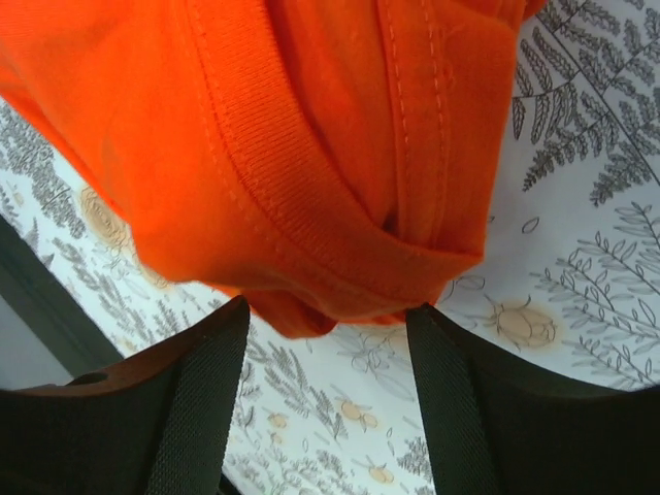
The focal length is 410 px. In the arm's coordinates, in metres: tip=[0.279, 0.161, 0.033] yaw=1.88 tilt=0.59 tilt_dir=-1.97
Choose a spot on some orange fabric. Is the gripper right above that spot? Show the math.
Orange fabric: pixel (292, 154)
Spot straight below the gripper: (326, 304)
Offset right in the picture ≈ 0.009 m, after correcting for the viewing angle (in raw pixels, the point is left of the landing spot)
Offset up in the picture ≈ 0.064 m
Picture right, in the arm's axes = (cos(yaw), sin(yaw)) = (cos(1.88), sin(1.88)) = (-0.304, 0.953)
Picture up, in the arm's axes = (-sin(yaw), cos(yaw)) = (-0.953, -0.304)
Move = offset right × picture right + offset up × picture up = 0.009 × (-0.304, 0.953) + 0.064 × (-0.953, -0.304) = (-0.064, -0.011) m
New position = tip + move = (0.279, 0.161) + (-0.064, -0.011) = (0.215, 0.150) m
Distance to move = √((-0.064)² + (-0.011)²) = 0.065 m
Lined up (within 0.02 m)? 0.065 ≥ 0.02, so no
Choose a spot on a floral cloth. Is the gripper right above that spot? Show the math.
Floral cloth: pixel (562, 293)
Spot straight below the gripper: (326, 304)
Offset right in the picture ≈ 0.074 m
Offset up in the picture ≈ 0.013 m
Picture right, in the arm's axes = (cos(yaw), sin(yaw)) = (cos(1.88), sin(1.88)) = (-0.304, 0.953)
Picture up, in the arm's axes = (-sin(yaw), cos(yaw)) = (-0.953, -0.304)
Move = offset right × picture right + offset up × picture up = 0.074 × (-0.304, 0.953) + 0.013 × (-0.953, -0.304) = (-0.035, 0.067) m
New position = tip + move = (0.279, 0.161) + (-0.035, 0.067) = (0.244, 0.228) m
Distance to move = √((-0.035)² + 0.067²) = 0.076 m
Lined up (within 0.02 m)? 0.076 ≥ 0.02, so no
